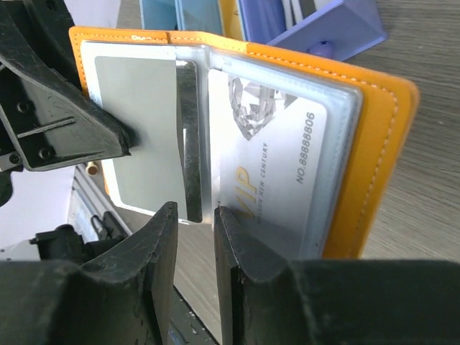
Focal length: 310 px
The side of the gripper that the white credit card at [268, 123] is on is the right.
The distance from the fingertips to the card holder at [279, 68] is 0.076 m.
